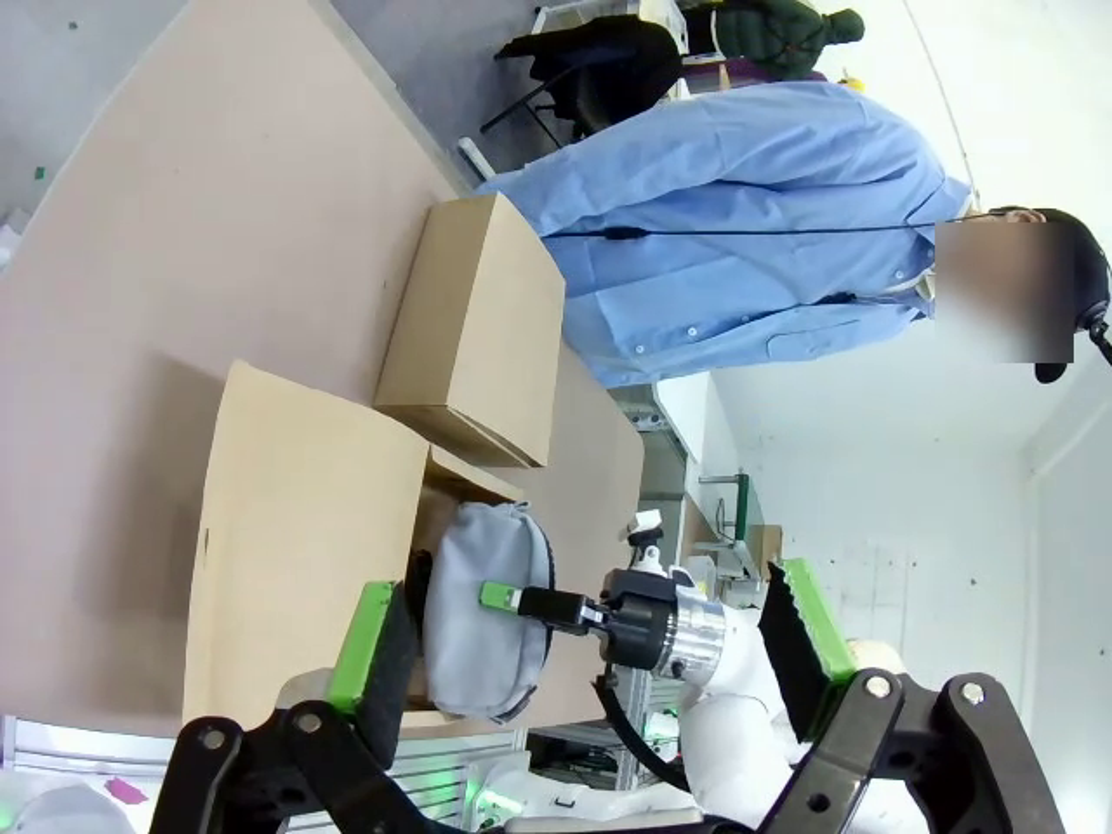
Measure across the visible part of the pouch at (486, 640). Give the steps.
True size ≈ 20.2 cm
Edge pixels: (484, 717), (491, 507)
Size in pixels = √((491 - 484)² + (717 - 507)²) = 210 px
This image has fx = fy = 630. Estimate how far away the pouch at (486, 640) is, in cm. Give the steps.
Distance from the camera = focal length × true size / size in pixels = 630 × 20.2 / 210 = 60.6 cm
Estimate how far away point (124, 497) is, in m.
0.349
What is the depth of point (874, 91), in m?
2.166
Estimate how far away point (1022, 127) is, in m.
1.897
